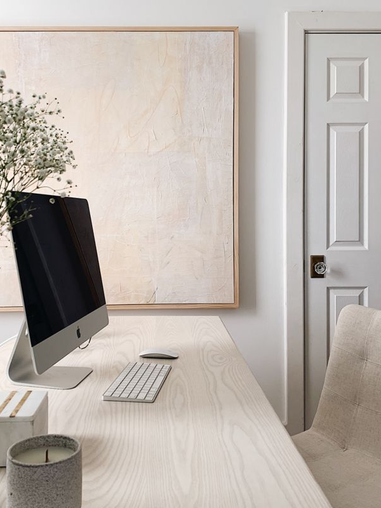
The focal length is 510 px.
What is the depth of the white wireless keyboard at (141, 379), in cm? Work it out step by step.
Edges: (102, 399), (170, 365)
True span ≈ 18.0 cm
Span in the image = √((170 - 102)² + (399 - 365)²) = 76 px
Distance from the camera = focal length × true span / span in the image = 510 × 18.0 / 76 = 120.8 cm
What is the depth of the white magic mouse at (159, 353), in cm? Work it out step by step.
Edges: (139, 354), (179, 356)
True span ≈ 11.3 cm
Span in the image = √((179 - 139)² + (356 - 354)²) = 40 px
Distance from the camera = focal length × true span / span in the image = 510 × 11.3 / 40 = 144.1 cm
